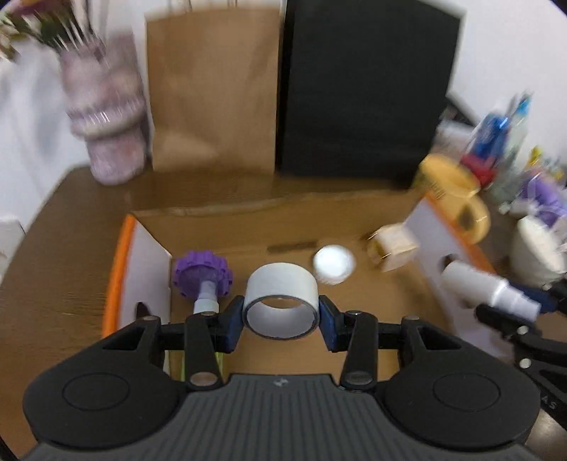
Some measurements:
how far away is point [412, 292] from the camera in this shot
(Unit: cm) Around 26.8 cm
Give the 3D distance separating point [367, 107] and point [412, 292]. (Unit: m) Around 0.254 m
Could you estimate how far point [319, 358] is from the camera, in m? Around 0.214 m
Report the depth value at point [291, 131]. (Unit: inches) Around 13.8 in
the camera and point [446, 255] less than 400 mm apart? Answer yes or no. Yes
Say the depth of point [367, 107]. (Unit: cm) Around 33.0 cm
